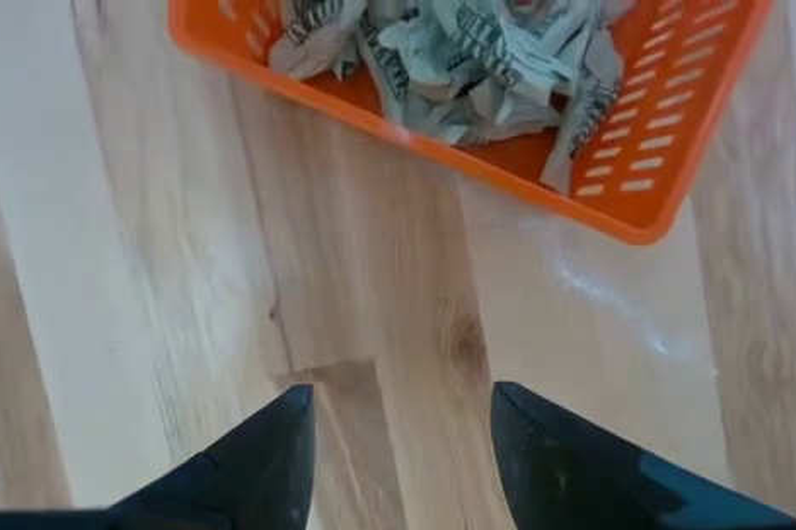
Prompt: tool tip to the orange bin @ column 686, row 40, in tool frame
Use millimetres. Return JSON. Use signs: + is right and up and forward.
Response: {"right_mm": 95, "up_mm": 78, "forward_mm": 99}

